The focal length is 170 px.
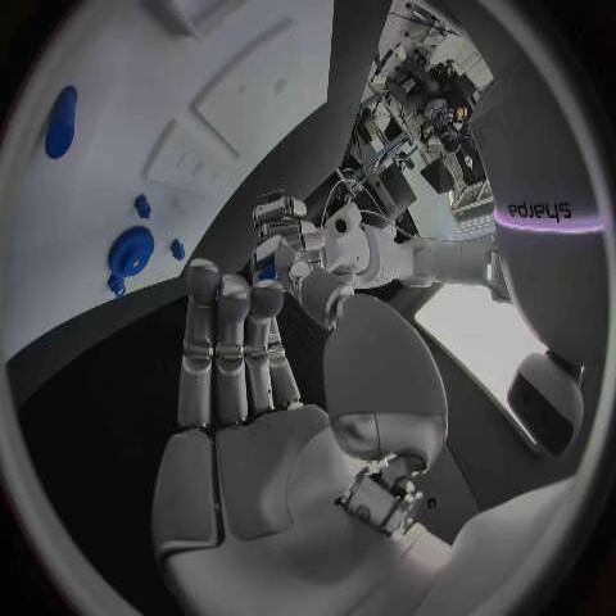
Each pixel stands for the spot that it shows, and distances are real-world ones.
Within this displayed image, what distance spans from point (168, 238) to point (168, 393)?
0.57m

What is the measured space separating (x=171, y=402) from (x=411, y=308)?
9.805 ft

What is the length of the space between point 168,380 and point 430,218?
350.9 cm

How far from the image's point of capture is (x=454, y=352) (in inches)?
61.16

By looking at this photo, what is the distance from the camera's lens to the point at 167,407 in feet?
1.60

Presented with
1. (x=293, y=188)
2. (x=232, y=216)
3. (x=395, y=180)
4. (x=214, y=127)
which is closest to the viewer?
(x=214, y=127)

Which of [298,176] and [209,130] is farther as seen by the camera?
[298,176]

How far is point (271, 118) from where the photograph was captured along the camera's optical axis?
0.559 ft

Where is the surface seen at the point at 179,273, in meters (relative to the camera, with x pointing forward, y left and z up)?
(0.304, 0.257, 0.057)

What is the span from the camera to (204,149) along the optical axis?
0.13 m

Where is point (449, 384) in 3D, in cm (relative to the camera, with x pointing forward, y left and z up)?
(159.9, -180.3, -74.8)

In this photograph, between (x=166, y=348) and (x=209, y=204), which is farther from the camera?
(x=166, y=348)

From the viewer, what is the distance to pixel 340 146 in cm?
42.8

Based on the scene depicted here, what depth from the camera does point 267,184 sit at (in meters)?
0.33

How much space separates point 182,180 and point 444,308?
2.71 m

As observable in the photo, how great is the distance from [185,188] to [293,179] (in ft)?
1.05

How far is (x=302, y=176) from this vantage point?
441 millimetres

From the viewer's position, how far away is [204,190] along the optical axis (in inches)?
7.44

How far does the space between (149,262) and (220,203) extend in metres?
0.14

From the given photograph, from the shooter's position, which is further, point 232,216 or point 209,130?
point 232,216

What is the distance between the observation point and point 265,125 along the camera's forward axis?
17.3 centimetres

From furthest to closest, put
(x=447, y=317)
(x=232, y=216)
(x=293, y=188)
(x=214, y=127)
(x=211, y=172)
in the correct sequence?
(x=447, y=317)
(x=293, y=188)
(x=232, y=216)
(x=211, y=172)
(x=214, y=127)

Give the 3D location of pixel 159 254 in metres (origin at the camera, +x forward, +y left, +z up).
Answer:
(0.205, 0.216, 0.065)
